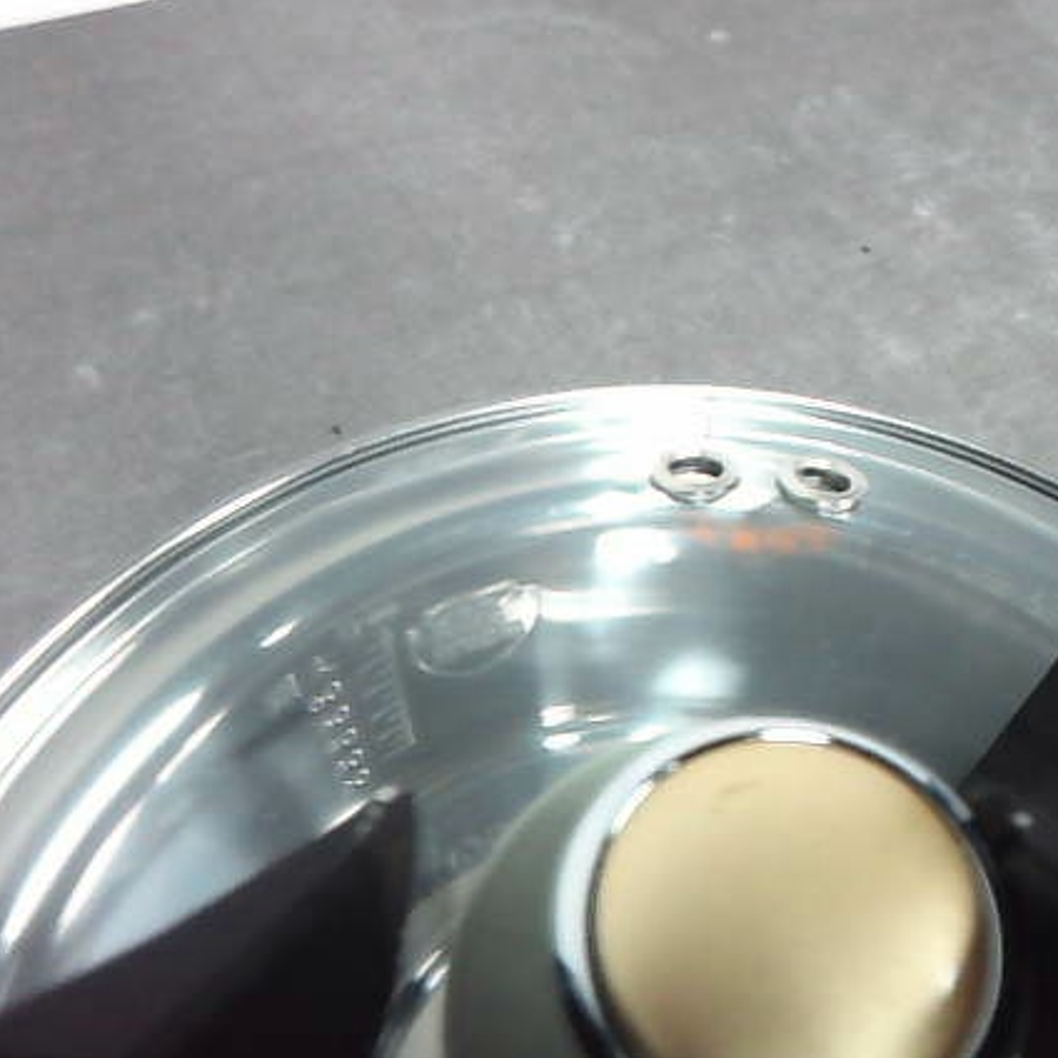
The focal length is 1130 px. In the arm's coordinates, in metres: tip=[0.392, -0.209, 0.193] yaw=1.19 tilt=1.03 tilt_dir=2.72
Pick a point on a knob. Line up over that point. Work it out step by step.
Knob: at (792, 941)
Spot straight below the gripper: (689, 824)
Offset right in the image ≈ 0.008 m
Offset up in the image ≈ -0.020 m
Image right, in the arm's axes = (cos(yaw), sin(yaw)) = (cos(1.19), sin(1.19)) = (0.372, 0.928)
Image up, in the arm's axes = (-sin(yaw), cos(yaw)) = (-0.928, 0.372)
Move = offset right * image right + offset up * image up = 0.008 * (0.372, 0.928) + (-0.020) * (-0.928, 0.372) = (0.022, 0.000) m
New position = tip + move = (0.392, -0.209) + (0.022, 0.000) = (0.414, -0.209) m
Distance to move = sqrt(0.022^2 + 0.000^2) = 0.022 m
Lined up already (within 0.02 m)? 0.022 >= 0.02, so no
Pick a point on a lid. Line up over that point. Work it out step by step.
Lid: at (497, 667)
Spot straight below the gripper: (689, 824)
Offset right in the image ≈ -0.032 m
Offset up in the image ≈ 0.059 m
Image right, in the arm's axes = (cos(yaw), sin(yaw)) = (cos(1.19), sin(1.19)) = (0.372, 0.928)
Image up, in the arm's axes = (-sin(yaw), cos(yaw)) = (-0.928, 0.372)
Move = offset right * image right + offset up * image up = -0.032 * (0.372, 0.928) + 0.059 * (-0.928, 0.372) = (-0.067, -0.008) m
New position = tip + move = (0.392, -0.209) + (-0.067, -0.008) = (0.325, -0.217) m
Distance to move = sqrt((-0.067)^2 + (-0.008)^2) = 0.067 m
Lined up already (within 0.02 m)? 0.067 >= 0.02, so no
